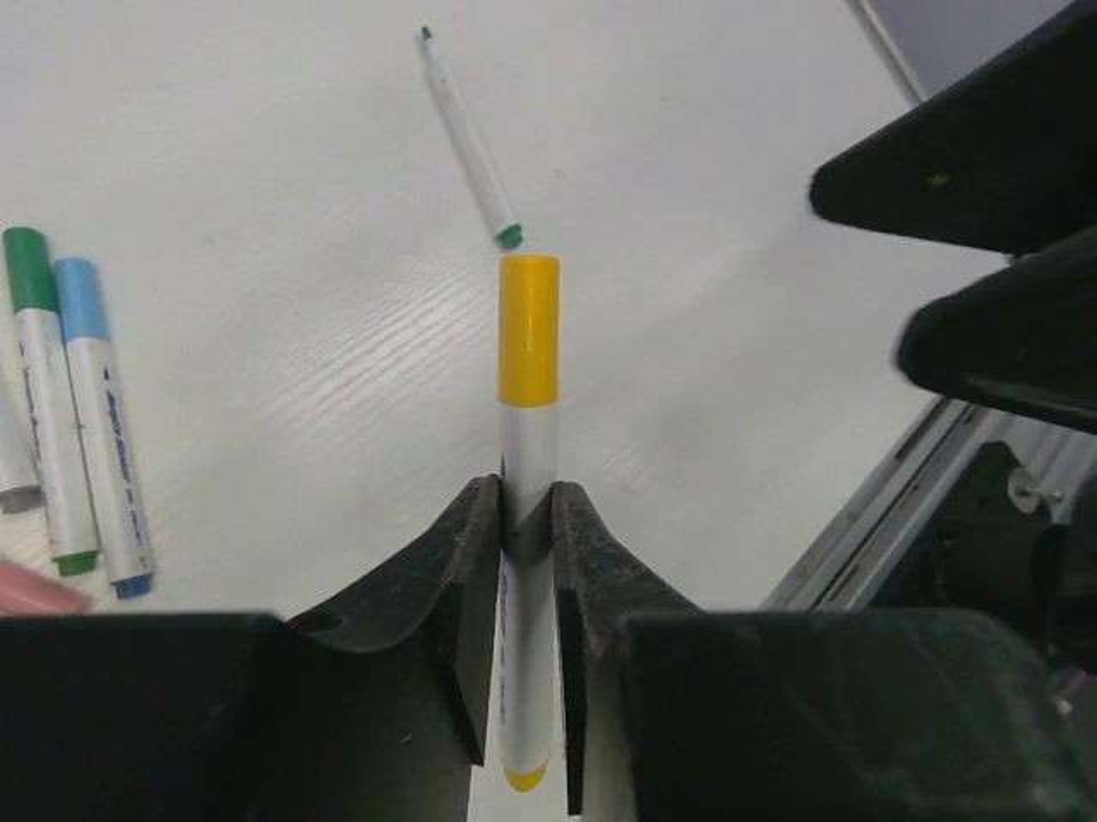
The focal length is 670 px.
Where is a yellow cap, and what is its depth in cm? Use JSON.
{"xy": [527, 278], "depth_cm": 13.2}
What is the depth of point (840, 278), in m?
0.407
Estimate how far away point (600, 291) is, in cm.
33.5
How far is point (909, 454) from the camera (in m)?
0.405
